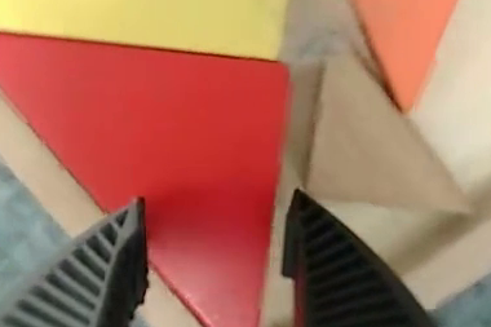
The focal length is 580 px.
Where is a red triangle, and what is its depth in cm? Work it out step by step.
Pixel: (171, 145)
Edges: (98, 203), (261, 61)
Span in the image = √((261 − 98)² + (203 − 61)²) = 216 px
Physical span ≈ 4.4 cm
Depth = focal length × physical span ÷ span in the image = 580 × 4.4 ÷ 216 = 11.8 cm
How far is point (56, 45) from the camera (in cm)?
11.3
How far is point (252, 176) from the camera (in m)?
0.12
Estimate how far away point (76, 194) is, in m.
0.12
